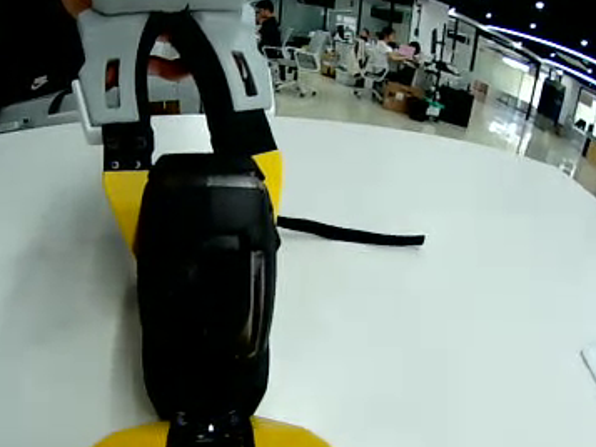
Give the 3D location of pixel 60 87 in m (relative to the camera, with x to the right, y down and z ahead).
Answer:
(-0.650, -0.417, 0.797)

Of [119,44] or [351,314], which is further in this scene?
[351,314]

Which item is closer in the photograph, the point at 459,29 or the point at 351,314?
the point at 351,314

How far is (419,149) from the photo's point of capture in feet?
1.60

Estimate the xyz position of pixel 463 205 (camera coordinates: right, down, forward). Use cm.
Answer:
(17.6, -2.1, 34.5)

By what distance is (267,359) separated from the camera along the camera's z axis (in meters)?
0.12

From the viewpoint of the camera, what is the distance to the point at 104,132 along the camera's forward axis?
131 millimetres

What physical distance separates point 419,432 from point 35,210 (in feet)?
0.96

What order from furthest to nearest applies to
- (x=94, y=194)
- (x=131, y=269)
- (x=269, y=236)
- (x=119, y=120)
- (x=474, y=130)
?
(x=474, y=130) → (x=94, y=194) → (x=131, y=269) → (x=119, y=120) → (x=269, y=236)

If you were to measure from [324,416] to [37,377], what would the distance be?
0.13 m

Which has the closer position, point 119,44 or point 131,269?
point 119,44

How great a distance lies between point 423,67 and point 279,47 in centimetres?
198.1

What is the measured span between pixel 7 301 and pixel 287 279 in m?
0.16

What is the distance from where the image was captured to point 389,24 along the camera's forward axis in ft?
17.41

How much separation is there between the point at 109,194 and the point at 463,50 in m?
6.30

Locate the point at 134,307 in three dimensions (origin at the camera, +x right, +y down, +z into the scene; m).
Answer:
(-0.082, 0.043, 0.162)

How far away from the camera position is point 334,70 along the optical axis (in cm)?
514.8

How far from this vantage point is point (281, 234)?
0.790ft

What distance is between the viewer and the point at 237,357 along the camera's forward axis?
0.339ft

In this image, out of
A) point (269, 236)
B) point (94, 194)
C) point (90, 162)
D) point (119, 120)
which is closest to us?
point (269, 236)

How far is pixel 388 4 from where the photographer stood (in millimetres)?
5151

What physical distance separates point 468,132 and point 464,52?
1.85 m

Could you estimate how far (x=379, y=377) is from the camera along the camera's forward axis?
0.504 ft
